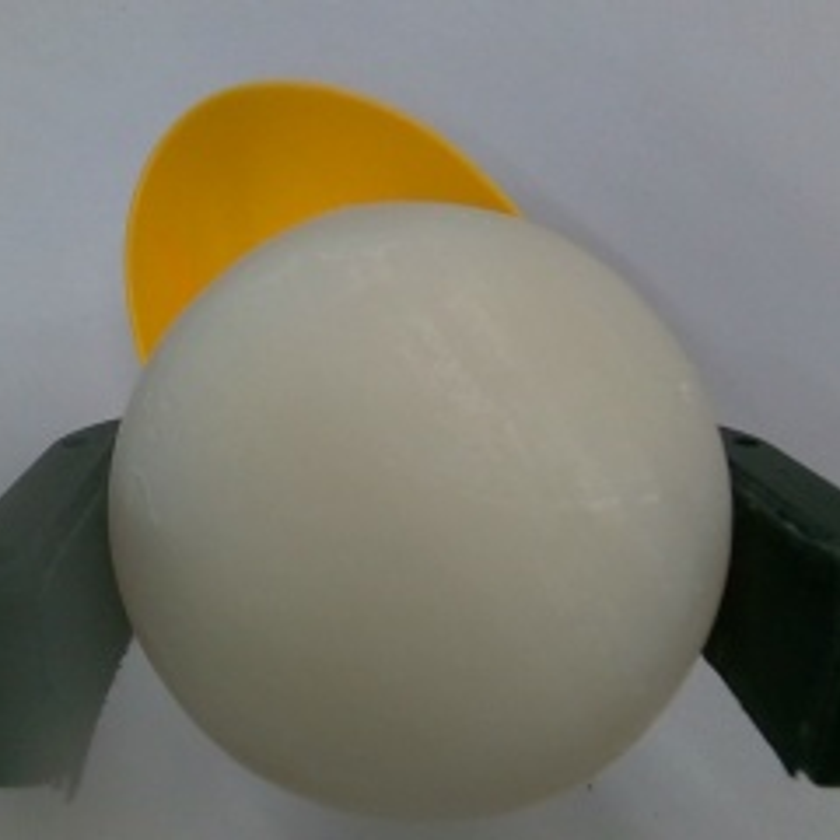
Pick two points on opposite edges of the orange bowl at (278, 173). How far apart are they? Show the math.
True span ≈ 6.8 cm
Edges: (126, 248), (428, 129)
Apparent span = sqrt((428 - 126)^2 + (248 - 129)^2) = 325 px
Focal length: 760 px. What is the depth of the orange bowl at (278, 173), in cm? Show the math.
Distance from the camera = focal length * true span / apparent span = 760 * 6.8 / 325 = 15.9 cm
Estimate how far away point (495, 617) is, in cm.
6.7
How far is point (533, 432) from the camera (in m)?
0.068
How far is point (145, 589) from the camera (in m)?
0.077
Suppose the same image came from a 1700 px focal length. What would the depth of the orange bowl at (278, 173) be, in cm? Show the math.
Distance from the camera = focal length * true span / apparent span = 1700 * 6.8 / 325 = 35.6 cm
